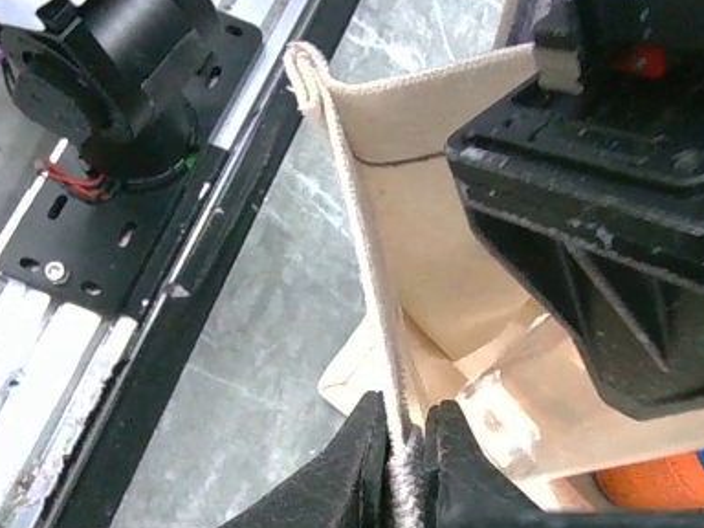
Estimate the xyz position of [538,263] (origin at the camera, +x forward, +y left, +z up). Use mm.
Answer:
(129, -34, 0)

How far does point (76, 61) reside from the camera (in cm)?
30.3

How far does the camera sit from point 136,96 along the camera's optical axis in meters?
0.32

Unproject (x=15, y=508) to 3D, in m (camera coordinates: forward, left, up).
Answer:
(0.374, 0.168, -0.123)

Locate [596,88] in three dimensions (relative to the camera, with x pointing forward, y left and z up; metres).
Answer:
(0.107, -0.037, 0.026)

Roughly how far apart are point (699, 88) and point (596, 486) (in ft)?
1.01

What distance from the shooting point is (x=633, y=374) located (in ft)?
0.46

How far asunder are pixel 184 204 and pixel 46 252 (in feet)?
0.25

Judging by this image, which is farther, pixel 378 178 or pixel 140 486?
pixel 140 486

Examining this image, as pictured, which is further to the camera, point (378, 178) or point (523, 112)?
point (378, 178)

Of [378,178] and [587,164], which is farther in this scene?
[378,178]

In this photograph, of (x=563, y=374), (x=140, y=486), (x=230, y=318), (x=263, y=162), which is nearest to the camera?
(x=563, y=374)

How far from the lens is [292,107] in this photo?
46.2 centimetres

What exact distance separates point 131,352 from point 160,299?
33 millimetres

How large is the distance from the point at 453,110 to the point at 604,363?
0.199 ft

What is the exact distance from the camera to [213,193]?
0.44 metres

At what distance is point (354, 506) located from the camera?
87 millimetres

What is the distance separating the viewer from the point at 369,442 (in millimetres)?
112

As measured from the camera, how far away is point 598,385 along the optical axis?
156 millimetres

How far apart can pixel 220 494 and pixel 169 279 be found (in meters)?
0.12

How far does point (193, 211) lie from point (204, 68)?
0.303 feet

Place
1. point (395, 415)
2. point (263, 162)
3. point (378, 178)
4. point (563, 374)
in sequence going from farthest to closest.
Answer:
point (263, 162)
point (563, 374)
point (378, 178)
point (395, 415)

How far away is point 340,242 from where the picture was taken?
429 mm
